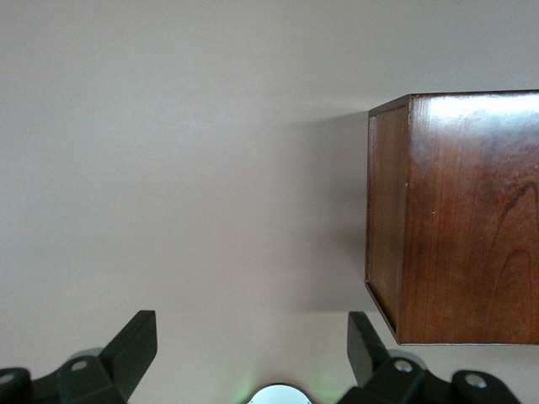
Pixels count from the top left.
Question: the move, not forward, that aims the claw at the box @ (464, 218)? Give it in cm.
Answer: right 26.1 and up 2.3

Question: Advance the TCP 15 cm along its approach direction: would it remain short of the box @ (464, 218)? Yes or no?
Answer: yes

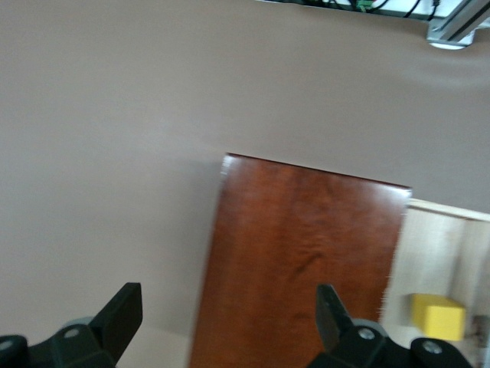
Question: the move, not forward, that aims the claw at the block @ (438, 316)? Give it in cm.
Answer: right 28.3 and down 14.4

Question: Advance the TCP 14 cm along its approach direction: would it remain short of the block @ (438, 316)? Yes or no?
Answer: yes

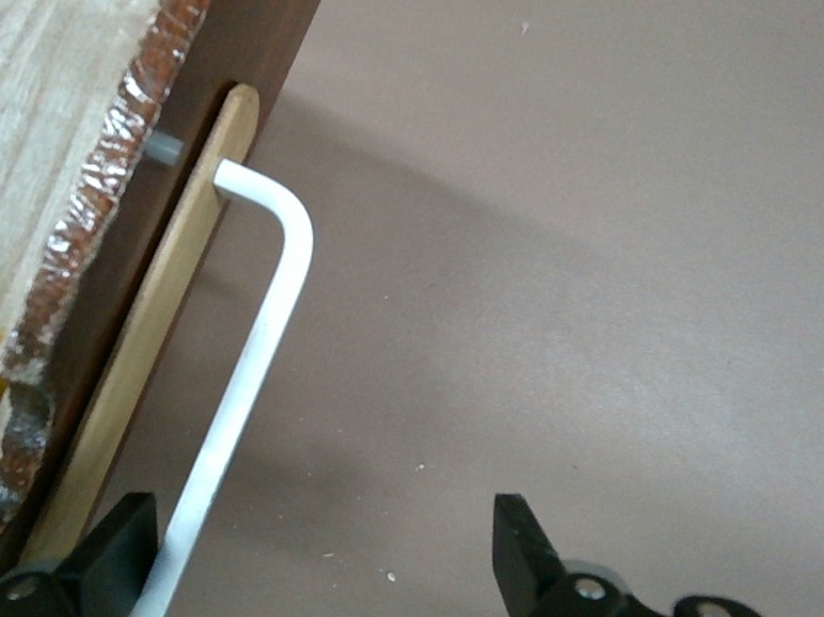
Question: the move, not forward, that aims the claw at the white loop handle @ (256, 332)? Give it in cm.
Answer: left 1.4 and up 6.0

